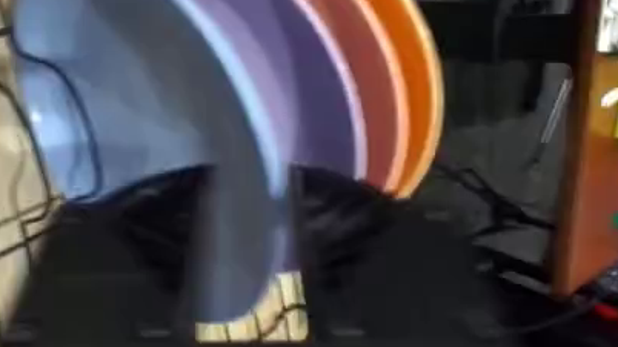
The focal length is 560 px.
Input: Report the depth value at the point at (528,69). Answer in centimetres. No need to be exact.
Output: 274 cm.
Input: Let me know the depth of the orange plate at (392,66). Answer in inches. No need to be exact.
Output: 9 in.
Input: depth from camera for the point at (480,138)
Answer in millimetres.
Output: 2545 mm.
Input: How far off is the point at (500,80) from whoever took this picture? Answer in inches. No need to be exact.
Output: 101 in.
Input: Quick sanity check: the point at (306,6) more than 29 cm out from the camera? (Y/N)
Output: N.
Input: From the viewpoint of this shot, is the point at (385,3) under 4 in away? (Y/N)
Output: N.
